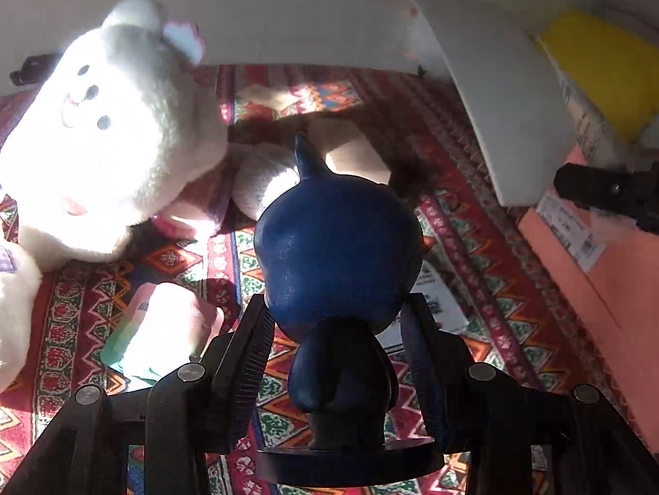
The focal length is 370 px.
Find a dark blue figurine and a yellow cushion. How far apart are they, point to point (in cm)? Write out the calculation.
Dark blue figurine: at (337, 243), depth ≈ 9.5 cm
Yellow cushion: at (628, 76), depth ≈ 52.0 cm
Offset across the image ≈ 63.1 cm
Depth offset = 52.0 − 9.5 = 42.5 cm
Straight-line distance = √(offset across the image² + depth offset²) = √(63.1² + 42.5²) = 76.1 cm
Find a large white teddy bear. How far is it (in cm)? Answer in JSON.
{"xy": [121, 127], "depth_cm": 17.9}
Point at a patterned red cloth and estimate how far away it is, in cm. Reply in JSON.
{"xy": [523, 328], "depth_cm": 26.7}
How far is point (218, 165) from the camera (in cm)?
27.1
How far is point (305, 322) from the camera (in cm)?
9.4
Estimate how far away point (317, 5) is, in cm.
60.6
